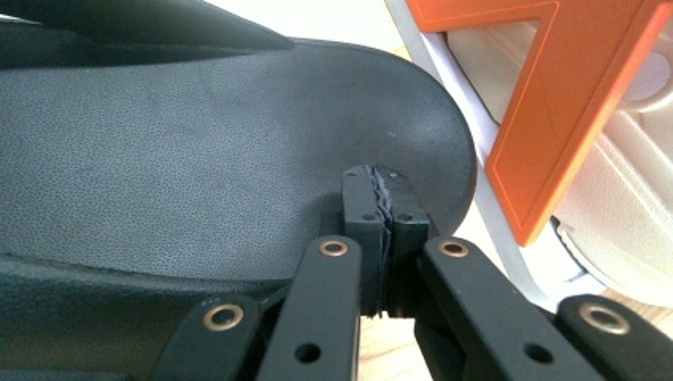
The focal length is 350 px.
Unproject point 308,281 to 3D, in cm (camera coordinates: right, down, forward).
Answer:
(-0.5, 1.7, 6.3)

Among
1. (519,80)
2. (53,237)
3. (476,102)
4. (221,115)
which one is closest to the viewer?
(53,237)

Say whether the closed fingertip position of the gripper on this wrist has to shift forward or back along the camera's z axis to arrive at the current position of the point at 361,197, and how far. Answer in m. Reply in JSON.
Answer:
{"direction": "back", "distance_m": 0.022}

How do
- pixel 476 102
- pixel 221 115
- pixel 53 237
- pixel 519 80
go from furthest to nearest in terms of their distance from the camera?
pixel 476 102 → pixel 519 80 → pixel 221 115 → pixel 53 237

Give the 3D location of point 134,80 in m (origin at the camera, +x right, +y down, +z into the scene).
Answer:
(-0.058, -0.031, 0.097)

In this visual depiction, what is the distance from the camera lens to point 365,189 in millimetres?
93

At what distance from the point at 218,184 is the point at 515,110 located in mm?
110

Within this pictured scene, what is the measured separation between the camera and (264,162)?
10.2 cm

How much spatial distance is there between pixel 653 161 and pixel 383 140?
95 mm

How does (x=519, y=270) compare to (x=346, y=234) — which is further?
(x=519, y=270)

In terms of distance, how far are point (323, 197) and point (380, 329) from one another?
2.25 inches

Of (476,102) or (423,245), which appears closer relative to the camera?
(423,245)

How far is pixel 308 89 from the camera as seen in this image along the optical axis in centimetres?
11.8

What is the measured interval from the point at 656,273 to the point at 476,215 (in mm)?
67

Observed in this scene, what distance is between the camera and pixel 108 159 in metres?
0.089

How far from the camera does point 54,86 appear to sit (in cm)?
8.9

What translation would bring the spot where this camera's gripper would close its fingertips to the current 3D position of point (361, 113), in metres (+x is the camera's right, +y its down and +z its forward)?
(-0.001, -0.028, 0.007)

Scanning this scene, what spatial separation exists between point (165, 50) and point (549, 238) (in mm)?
167

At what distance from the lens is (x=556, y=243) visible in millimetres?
153

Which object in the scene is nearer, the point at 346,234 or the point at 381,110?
the point at 346,234

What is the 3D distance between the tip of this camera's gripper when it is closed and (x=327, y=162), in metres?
0.017

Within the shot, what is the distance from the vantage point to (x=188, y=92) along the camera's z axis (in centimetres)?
10.1

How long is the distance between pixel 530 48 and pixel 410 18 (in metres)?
0.069

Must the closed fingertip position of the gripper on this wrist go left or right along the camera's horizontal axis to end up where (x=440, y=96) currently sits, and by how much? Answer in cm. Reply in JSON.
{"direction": "right", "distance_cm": 2.7}

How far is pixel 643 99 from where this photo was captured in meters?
0.114

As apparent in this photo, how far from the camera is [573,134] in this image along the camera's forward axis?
0.369ft

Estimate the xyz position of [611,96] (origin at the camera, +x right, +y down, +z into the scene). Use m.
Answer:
(0.081, -0.028, 0.101)
